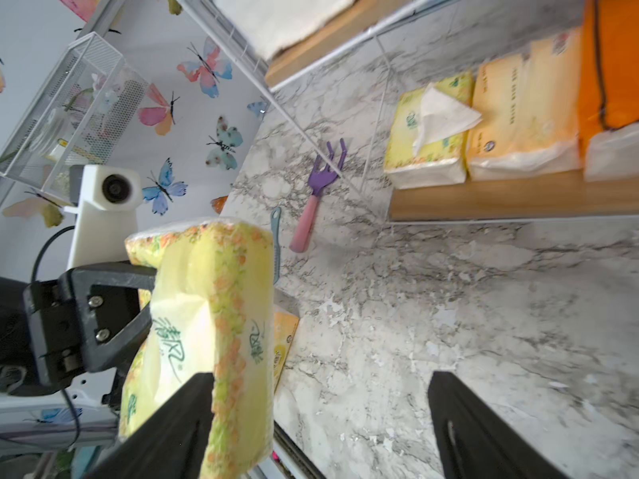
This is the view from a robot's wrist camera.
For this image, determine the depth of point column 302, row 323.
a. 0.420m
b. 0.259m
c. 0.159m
a
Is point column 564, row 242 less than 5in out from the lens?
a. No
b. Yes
a
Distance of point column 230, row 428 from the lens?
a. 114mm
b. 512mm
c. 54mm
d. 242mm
a
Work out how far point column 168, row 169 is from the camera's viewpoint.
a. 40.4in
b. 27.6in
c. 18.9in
b
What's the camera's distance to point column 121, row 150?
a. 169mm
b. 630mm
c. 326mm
b
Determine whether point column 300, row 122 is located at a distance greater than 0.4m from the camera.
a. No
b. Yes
b
